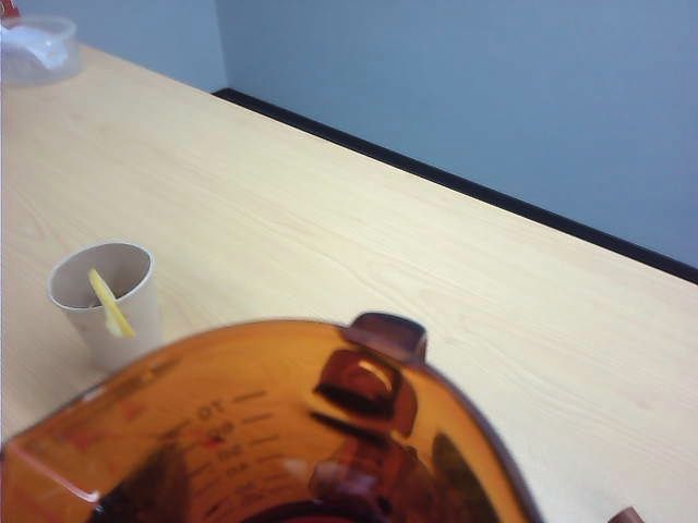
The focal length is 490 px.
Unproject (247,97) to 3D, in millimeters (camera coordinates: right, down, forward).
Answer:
(-511, -767, 2346)

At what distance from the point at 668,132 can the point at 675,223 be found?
31.4cm

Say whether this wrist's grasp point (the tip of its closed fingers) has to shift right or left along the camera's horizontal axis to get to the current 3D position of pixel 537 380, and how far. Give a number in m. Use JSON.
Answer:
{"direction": "right", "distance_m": 0.167}

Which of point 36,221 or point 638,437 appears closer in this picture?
point 638,437

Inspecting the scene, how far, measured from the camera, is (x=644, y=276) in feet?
1.78

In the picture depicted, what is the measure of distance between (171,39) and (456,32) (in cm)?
116.7

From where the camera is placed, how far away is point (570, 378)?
1.430ft

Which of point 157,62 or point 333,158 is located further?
point 157,62

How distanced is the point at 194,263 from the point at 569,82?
4.526ft

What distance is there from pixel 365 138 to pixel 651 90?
3.392 ft

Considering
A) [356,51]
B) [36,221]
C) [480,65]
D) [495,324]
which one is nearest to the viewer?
[495,324]

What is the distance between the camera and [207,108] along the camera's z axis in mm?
809

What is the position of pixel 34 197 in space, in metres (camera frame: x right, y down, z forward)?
(-0.390, -0.076, 0.606)

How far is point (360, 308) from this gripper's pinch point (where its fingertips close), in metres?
0.39

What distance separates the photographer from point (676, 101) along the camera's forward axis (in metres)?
1.38

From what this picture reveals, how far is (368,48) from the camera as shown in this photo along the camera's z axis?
5.961 feet

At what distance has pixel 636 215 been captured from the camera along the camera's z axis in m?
1.64

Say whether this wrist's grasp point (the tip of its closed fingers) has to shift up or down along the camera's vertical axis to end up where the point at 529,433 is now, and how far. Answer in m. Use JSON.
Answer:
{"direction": "down", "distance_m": 0.100}

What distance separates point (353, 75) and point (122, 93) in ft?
4.04

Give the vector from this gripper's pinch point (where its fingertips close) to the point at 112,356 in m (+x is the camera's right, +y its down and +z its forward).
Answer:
(-0.184, 0.040, 0.302)

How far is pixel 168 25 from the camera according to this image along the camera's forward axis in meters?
1.99

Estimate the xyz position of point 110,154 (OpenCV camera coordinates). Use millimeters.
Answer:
(-338, -146, 689)

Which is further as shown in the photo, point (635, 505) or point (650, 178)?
point (650, 178)

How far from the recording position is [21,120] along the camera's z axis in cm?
75.3

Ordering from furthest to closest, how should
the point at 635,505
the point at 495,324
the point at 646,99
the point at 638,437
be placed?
the point at 646,99 > the point at 495,324 > the point at 638,437 > the point at 635,505

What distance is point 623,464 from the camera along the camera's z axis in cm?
37.8

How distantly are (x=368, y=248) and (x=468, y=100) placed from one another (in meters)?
1.33
